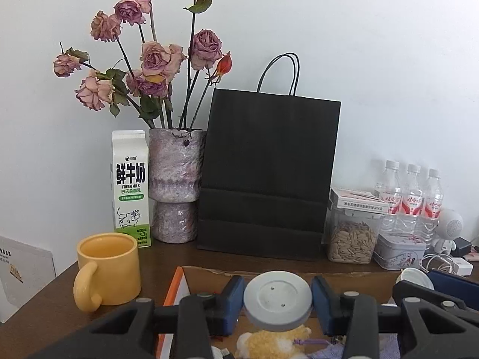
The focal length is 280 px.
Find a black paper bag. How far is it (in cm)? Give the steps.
Location: (269, 156)
Edge pixels: (205, 145), (332, 162)
Size in the image = √((332 - 205)² + (162 - 145)²) = 128 px
Actual size ≈ 24.9 cm
Distance from the camera = focal length × actual size / size in the image = 280 × 24.9 / 128 = 54.5 cm
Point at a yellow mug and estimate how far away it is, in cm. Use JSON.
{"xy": [108, 278], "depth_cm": 31.8}
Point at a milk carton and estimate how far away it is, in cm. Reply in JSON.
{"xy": [131, 151], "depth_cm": 46.7}
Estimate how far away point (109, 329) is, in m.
0.075
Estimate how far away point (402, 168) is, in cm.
63.3
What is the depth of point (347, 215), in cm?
54.2
